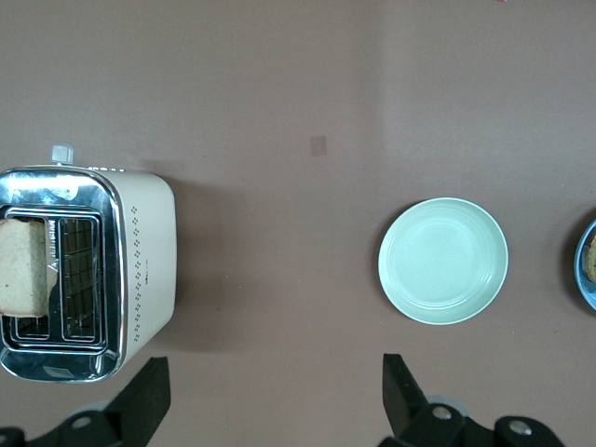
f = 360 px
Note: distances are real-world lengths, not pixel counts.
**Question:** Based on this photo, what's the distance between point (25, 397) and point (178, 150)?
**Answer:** 498 millimetres

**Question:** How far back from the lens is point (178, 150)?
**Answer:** 560 millimetres

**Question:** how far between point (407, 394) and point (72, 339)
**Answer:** 425 millimetres

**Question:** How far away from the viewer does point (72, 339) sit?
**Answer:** 411 millimetres

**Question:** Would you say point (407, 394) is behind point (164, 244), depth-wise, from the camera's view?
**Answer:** no

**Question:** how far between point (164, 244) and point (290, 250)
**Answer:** 189 millimetres

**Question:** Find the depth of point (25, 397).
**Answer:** 612 millimetres

